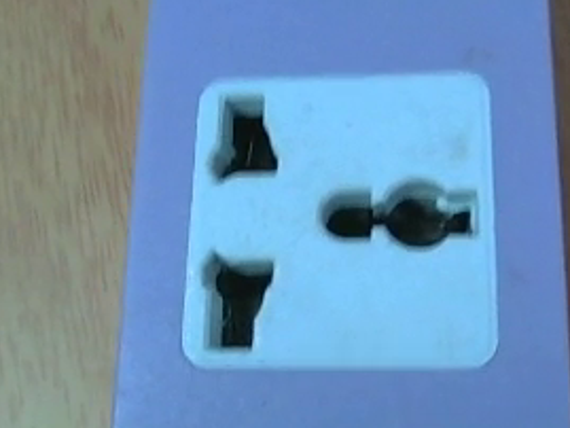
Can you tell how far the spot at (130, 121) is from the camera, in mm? approx. 135 millimeters
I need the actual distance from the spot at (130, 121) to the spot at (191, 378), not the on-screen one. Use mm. approx. 60 millimeters
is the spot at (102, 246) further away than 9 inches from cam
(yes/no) no
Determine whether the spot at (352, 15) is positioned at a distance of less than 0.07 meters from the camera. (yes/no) no
